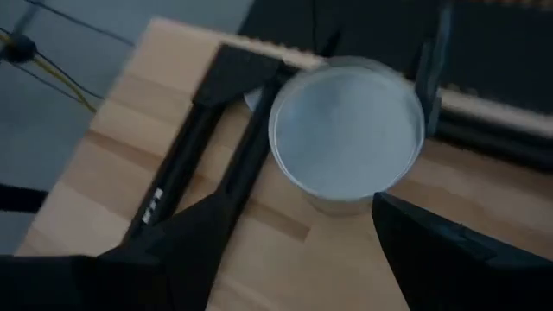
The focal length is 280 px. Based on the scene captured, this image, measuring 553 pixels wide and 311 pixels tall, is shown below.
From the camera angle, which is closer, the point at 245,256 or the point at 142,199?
the point at 245,256

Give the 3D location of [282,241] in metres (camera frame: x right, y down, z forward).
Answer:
(0.003, 0.063, 0.211)

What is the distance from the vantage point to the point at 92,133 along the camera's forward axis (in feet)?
0.909

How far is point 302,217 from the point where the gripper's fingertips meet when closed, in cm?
10.6

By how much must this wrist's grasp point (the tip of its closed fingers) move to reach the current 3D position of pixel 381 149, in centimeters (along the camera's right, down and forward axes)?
(3.5, -2.3, 1.4)

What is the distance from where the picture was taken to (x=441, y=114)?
7.61 inches

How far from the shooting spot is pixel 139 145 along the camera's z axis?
10.13 inches

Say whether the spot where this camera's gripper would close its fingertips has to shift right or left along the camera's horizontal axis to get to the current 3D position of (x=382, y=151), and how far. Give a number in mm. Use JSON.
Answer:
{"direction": "right", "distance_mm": 36}

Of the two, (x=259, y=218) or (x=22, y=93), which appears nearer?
(x=259, y=218)

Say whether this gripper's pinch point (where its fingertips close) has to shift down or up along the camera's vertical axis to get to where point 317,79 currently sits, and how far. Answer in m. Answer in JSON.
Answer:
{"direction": "up", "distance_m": 0.056}

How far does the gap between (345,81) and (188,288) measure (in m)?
0.106

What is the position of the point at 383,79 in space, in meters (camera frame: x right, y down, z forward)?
(0.049, -0.037, 0.130)

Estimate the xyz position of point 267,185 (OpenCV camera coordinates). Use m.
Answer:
(-0.009, 0.022, 0.224)

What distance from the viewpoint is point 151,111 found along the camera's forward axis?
0.265m

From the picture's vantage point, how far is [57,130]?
1.368 meters

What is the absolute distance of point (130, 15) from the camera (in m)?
1.524

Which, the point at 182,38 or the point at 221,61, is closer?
the point at 221,61

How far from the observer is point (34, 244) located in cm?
25.5

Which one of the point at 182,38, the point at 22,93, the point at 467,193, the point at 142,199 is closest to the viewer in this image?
the point at 467,193

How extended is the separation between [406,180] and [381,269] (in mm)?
66

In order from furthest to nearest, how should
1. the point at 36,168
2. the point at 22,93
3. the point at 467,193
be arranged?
the point at 22,93, the point at 36,168, the point at 467,193

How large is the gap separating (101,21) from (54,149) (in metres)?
0.765

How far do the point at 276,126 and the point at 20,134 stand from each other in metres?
1.846

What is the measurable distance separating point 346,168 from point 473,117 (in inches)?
5.00

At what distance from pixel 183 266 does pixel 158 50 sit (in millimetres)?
275

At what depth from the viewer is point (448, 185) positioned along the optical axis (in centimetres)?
19.7

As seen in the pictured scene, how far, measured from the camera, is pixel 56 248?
9.75 inches
